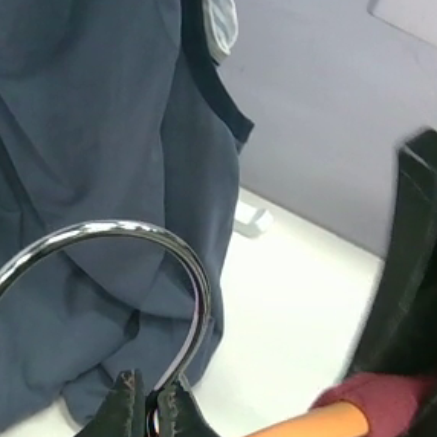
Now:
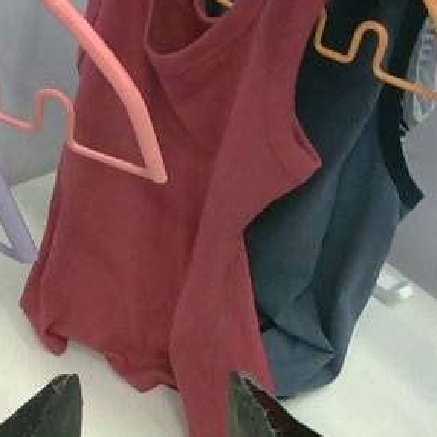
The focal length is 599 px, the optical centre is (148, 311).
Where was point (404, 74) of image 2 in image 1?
[199, 1]
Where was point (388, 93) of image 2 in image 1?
[187, 26]
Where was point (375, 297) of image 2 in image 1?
[251, 225]
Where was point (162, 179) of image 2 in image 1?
out of view
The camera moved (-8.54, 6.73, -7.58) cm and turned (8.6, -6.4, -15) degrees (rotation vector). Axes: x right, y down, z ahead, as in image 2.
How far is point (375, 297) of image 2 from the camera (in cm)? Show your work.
Match in image 1: (251, 225)
Lens distortion: small
Corrected for the turn = (251, 225) rotated by (-8.6, 6.4, 15) degrees = (327, 352)
Shift in y = 352 - 297 = 55 px
Pixels from centre = 352 - 311 = 41 px
Depth = (focal length · move down - pixels from centre · move ahead) / shift = (599 · 6.73 - 41 · (-7.58)) / 55 = (4031.27 - (-310.78)) / 55 = 4342.05 / 55 = 78.9 cm
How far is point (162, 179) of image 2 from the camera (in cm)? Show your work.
Match in image 1: out of view, so can't triangulate
Depth by eye ≈ 31.8 cm
